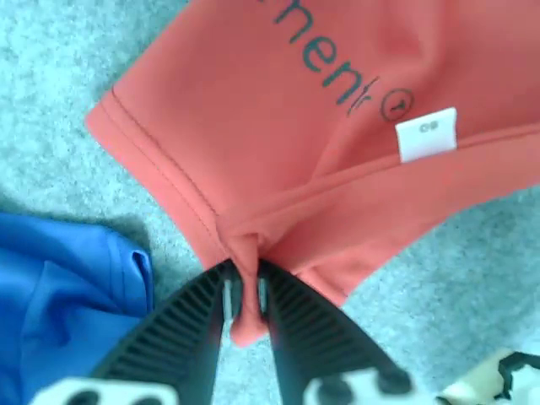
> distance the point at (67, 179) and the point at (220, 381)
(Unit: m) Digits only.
0.136
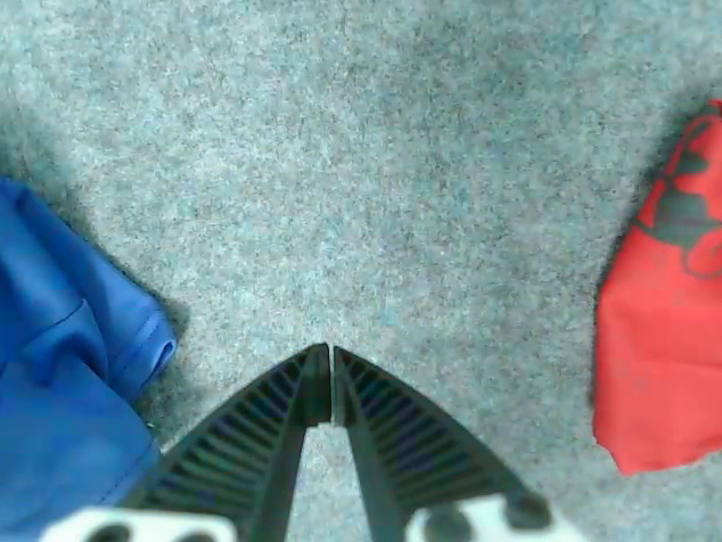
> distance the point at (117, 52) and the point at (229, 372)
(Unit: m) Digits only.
0.143
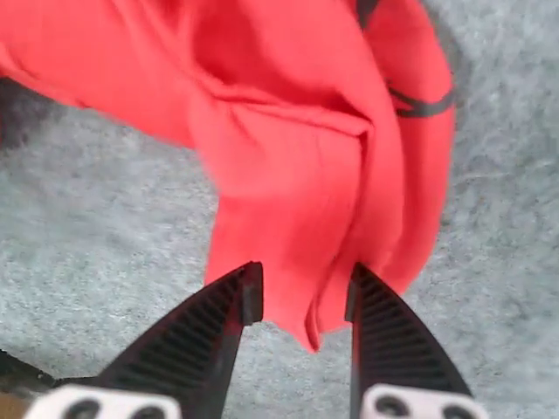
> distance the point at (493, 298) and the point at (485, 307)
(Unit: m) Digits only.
0.006
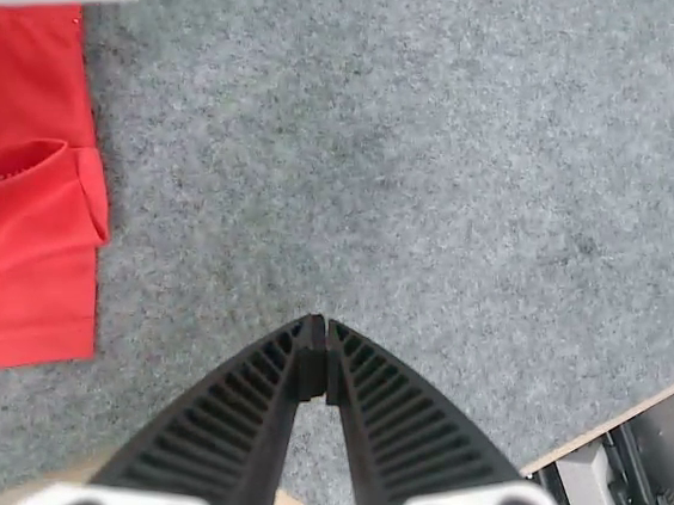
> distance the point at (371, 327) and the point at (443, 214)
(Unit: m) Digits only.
0.075
